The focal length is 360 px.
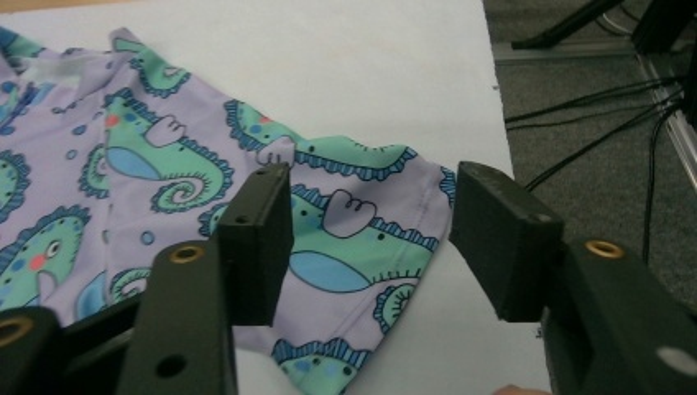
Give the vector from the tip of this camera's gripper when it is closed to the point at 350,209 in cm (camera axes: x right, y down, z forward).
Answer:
(-0.8, -0.1, 4.5)

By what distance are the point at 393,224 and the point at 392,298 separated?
0.106 ft

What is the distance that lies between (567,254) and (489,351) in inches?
2.76

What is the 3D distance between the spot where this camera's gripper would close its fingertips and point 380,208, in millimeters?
47

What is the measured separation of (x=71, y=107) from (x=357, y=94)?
183 millimetres

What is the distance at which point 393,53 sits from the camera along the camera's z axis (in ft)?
0.710

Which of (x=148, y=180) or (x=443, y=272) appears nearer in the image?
(x=443, y=272)

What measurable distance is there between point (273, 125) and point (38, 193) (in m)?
0.135

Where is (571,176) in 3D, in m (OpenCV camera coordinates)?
(0.562, -0.051, 0.895)

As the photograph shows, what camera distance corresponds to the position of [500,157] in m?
0.169

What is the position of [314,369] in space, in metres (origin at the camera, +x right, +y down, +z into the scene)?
(-0.011, 0.056, 0.116)

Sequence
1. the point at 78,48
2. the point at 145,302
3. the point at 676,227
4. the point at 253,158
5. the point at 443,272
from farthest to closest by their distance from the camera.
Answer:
the point at 676,227 → the point at 78,48 → the point at 253,158 → the point at 443,272 → the point at 145,302

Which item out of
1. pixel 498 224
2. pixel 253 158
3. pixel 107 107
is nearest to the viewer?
pixel 498 224

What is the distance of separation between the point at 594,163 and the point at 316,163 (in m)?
0.980

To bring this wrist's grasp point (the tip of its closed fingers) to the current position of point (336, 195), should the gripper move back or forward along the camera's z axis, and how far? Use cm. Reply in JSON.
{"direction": "forward", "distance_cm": 4.2}

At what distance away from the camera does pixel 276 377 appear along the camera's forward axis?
13.3 cm

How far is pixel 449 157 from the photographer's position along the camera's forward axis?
0.565 feet

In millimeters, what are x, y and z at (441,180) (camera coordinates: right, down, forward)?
(41, -8, 158)

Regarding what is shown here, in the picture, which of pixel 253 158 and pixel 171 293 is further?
pixel 253 158

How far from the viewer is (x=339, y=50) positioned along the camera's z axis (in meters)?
0.225

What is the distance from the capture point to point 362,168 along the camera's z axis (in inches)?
6.07

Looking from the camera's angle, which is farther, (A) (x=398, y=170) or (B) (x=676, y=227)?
(B) (x=676, y=227)

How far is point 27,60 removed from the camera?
264 mm

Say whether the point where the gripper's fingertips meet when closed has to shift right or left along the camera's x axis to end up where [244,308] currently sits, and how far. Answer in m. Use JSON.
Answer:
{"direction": "left", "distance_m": 0.032}

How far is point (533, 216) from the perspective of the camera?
7.4 cm

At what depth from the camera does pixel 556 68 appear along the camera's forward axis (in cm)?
108.1

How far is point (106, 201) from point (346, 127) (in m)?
0.129
